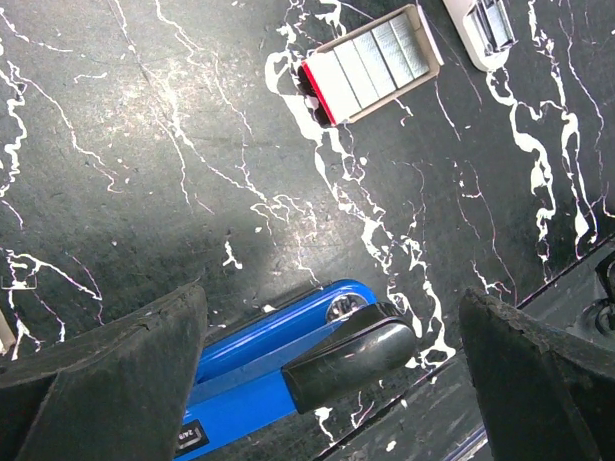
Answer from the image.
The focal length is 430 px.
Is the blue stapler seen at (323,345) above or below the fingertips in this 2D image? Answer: below
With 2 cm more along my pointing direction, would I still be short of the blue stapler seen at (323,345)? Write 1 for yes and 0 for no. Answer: 0
